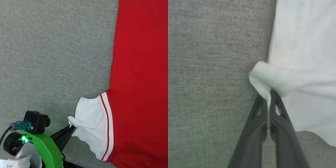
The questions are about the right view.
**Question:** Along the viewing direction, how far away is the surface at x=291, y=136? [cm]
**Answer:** Looks like 6.9 cm.

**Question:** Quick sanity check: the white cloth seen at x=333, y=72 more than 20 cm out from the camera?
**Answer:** no

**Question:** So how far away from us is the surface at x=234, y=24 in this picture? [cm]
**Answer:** Somewhere near 9.7 cm.

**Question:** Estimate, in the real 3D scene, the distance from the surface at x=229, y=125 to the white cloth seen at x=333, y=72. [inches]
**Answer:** The distance is about 3.4 in.

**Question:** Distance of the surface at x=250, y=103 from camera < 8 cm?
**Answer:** no

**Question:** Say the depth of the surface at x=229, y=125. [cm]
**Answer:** 11.0 cm.

